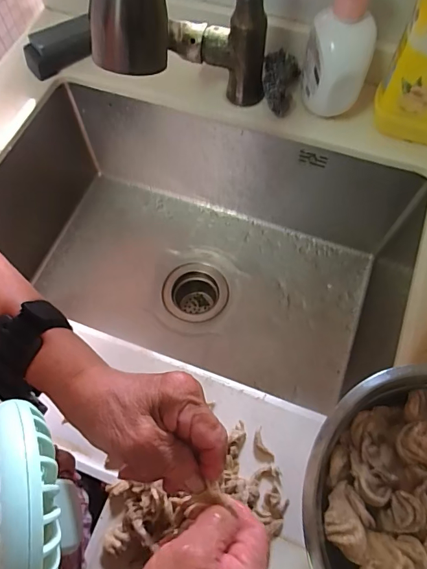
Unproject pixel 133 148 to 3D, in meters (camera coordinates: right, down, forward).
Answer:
(-0.134, -0.228, 0.704)

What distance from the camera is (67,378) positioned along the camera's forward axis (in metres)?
0.26

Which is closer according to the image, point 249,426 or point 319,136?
point 249,426

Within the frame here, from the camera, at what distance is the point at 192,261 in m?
0.72

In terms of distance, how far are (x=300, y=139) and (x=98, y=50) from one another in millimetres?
337

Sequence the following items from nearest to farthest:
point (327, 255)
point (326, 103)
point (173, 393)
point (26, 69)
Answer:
point (173, 393) < point (326, 103) < point (26, 69) < point (327, 255)

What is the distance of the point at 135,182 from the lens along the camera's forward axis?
0.76m

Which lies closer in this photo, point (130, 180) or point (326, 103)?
point (326, 103)

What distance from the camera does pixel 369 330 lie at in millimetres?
677

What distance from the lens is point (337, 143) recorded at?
1.840ft

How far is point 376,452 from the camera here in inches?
13.27

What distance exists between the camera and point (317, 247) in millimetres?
710

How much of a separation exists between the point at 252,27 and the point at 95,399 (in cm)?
43.5

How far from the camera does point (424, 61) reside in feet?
1.44

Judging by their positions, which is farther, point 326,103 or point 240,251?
point 240,251

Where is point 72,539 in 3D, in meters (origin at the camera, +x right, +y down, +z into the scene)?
(-0.085, 0.153, 0.243)

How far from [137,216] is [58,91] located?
22.8 centimetres

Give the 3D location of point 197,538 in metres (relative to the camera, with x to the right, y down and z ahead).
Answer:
(-0.009, 0.144, 0.231)

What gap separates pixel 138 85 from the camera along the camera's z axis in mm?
592

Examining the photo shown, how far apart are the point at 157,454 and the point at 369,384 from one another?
190mm

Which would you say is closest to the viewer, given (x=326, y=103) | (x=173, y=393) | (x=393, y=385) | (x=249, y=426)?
(x=173, y=393)

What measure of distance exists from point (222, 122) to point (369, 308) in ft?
1.23

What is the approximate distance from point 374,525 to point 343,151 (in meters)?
0.44
